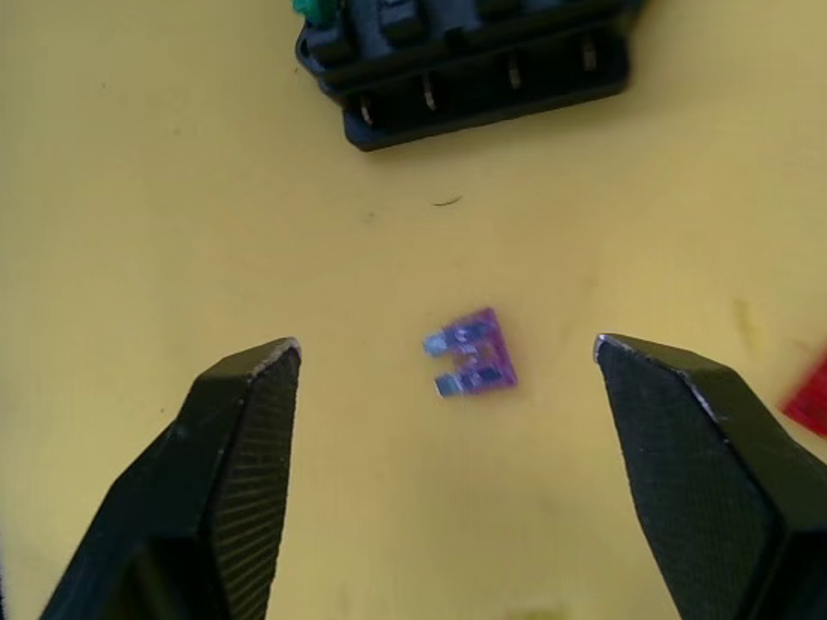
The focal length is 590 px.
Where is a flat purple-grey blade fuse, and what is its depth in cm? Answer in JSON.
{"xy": [476, 355], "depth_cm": 13.3}
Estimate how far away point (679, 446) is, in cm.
7.6
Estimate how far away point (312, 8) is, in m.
0.112
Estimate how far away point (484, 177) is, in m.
0.133
